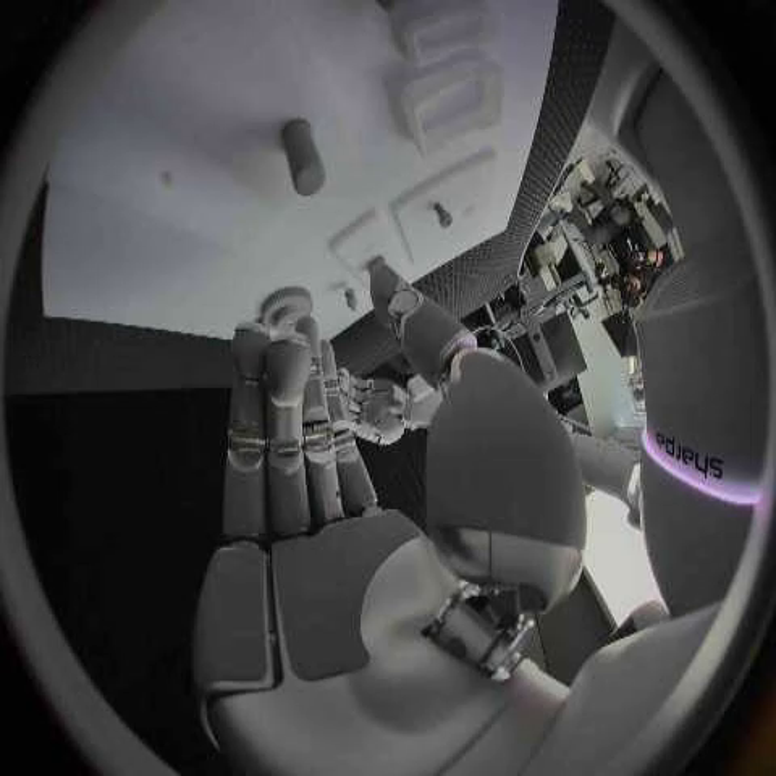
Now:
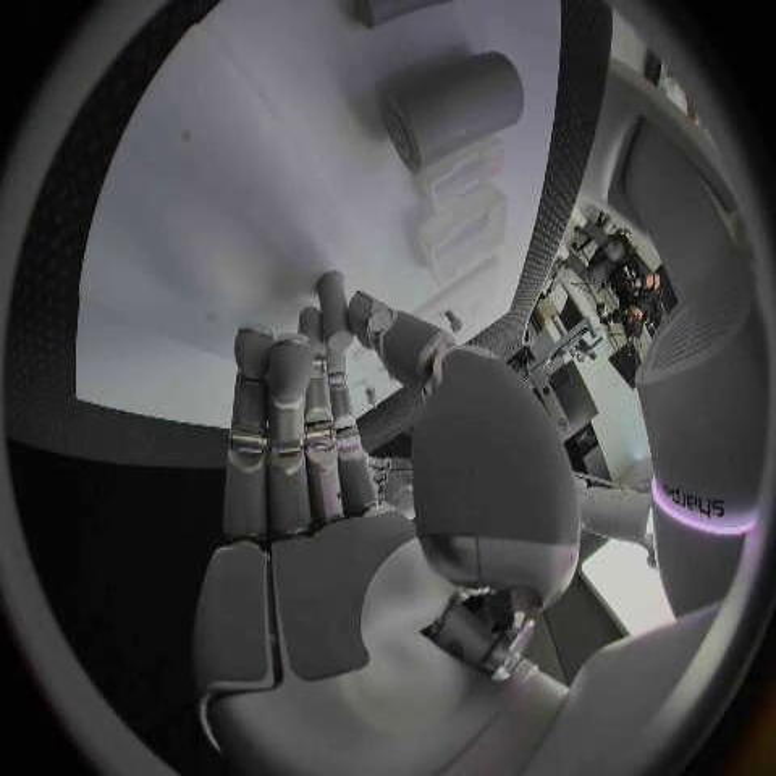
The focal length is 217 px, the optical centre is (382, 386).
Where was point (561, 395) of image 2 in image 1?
[552, 345]
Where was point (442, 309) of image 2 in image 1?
[430, 199]
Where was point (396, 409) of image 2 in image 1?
[381, 328]
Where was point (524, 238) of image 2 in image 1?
[524, 140]
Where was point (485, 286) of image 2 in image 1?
[479, 186]
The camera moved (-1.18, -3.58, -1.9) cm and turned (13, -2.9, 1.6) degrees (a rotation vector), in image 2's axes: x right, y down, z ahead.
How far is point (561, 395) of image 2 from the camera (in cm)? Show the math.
In image 1: (552, 345)
Lens distortion: too large to triangulate
Estimated depth ≈ 102.4 cm
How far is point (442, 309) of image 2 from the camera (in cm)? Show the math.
In image 1: (430, 199)
Lens distortion: too large to triangulate
Estimated depth ≈ 22.1 cm
